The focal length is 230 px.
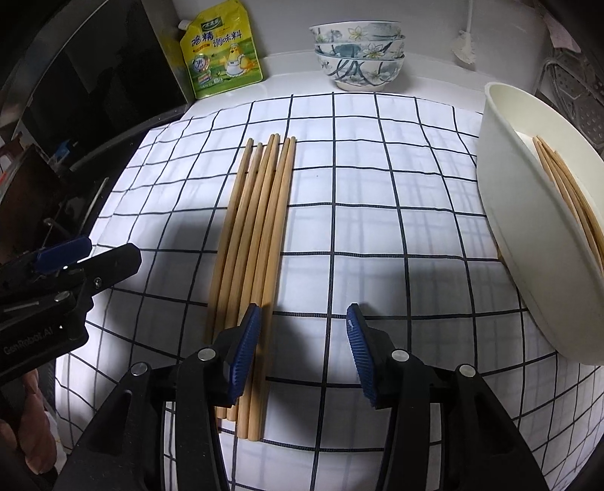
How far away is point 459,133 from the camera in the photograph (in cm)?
18.7

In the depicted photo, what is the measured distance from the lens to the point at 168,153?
22.7 centimetres

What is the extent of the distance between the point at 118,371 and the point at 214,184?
18.1cm

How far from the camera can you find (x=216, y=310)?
137mm

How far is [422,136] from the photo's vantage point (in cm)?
18.8

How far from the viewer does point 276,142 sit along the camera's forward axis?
0.200m

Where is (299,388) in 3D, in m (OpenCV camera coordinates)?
(-0.002, 0.071, 0.111)

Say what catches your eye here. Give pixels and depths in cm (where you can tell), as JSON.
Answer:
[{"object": "checked cloth", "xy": [378, 227], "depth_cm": 14.9}, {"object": "basin", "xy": [502, 212]}]

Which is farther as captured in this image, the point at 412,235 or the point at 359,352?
the point at 412,235

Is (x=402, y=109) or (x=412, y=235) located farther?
(x=402, y=109)

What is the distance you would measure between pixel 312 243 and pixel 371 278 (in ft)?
0.144

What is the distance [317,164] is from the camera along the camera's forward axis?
181mm

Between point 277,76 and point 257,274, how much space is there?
35.9cm

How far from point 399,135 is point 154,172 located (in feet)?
0.883

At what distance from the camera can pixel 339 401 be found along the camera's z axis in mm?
105

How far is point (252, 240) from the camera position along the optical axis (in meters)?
0.154

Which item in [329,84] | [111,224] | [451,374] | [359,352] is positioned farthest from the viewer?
[329,84]

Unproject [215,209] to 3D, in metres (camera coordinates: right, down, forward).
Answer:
(-0.071, -0.039, 0.176)
